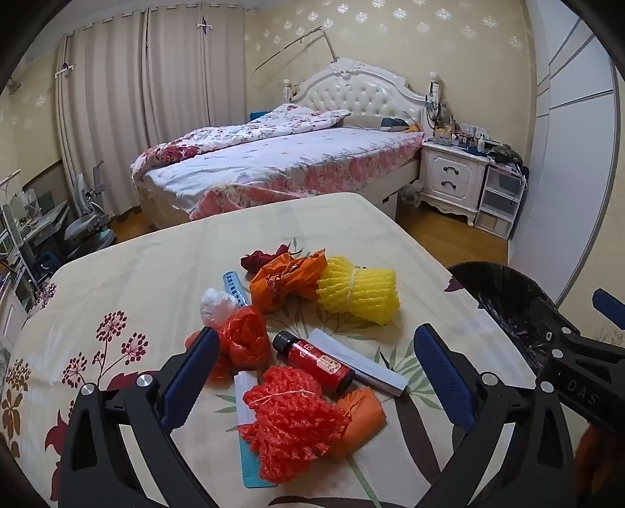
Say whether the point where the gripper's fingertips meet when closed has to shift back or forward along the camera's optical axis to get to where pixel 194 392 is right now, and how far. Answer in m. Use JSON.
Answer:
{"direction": "back", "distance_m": 0.057}

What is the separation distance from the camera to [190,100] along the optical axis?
205.0cm

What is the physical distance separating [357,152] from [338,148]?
3.64 inches

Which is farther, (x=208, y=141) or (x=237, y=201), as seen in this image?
(x=208, y=141)

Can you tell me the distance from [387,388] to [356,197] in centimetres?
36.9

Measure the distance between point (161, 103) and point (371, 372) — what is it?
3.024 meters

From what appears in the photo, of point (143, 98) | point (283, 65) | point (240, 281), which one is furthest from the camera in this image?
point (283, 65)

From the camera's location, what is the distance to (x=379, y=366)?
0.564 feet

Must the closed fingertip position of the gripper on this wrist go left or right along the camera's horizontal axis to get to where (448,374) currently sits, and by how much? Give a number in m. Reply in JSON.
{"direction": "right", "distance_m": 0.050}

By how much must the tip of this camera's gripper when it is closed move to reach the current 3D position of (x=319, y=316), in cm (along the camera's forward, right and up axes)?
(10.1, 0.3, -1.7)

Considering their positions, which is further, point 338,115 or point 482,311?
point 338,115

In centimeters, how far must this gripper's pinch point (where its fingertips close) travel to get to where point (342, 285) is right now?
7.8

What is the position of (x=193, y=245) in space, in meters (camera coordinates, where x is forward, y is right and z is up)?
(0.350, -0.198, 0.027)

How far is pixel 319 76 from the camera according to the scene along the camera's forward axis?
6.706 ft

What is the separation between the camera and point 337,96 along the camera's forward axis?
6.703 feet

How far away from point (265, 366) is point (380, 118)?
201.2 centimetres

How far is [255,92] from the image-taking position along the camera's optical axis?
2.639m

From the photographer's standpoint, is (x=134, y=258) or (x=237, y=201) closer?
(x=134, y=258)

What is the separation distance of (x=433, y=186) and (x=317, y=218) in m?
1.618

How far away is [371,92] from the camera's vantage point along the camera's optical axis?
1.817 m

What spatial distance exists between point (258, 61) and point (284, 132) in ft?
6.571

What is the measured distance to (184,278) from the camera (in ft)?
0.936

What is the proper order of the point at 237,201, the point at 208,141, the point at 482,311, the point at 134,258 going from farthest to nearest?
the point at 208,141
the point at 237,201
the point at 134,258
the point at 482,311

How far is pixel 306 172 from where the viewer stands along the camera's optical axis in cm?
80.7

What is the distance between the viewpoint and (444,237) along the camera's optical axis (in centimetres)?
147.8

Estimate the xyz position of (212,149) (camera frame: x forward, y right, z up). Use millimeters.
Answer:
(1173, -596, 648)

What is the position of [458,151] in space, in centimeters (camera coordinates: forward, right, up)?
(137.3, 102.9, 80.6)
